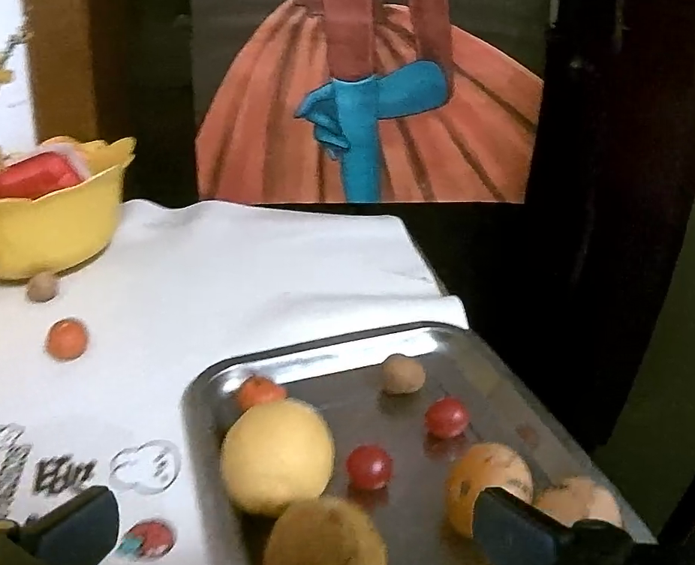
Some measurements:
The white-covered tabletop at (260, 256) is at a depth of 0.54 meters.
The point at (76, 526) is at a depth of 0.11 meters.
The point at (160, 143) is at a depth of 0.83 meters.
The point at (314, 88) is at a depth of 0.85 meters.
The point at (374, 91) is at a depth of 0.87 meters.
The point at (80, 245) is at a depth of 0.48 meters.
